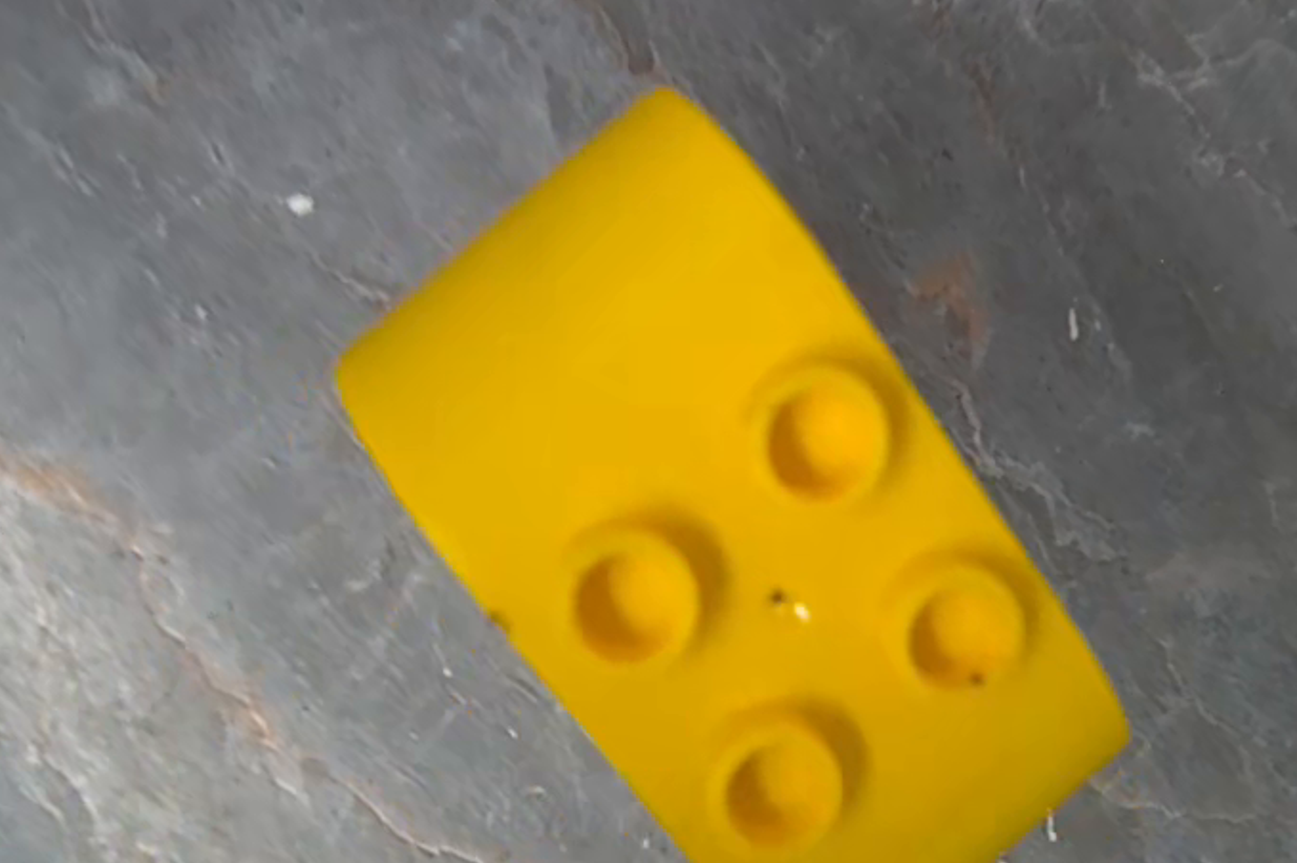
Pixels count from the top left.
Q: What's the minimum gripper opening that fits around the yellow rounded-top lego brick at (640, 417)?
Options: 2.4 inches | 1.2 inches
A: 1.2 inches
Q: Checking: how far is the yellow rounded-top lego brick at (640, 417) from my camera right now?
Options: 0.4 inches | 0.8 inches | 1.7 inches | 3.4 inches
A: 3.4 inches
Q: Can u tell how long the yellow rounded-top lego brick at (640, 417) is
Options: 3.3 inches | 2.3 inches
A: 2.3 inches
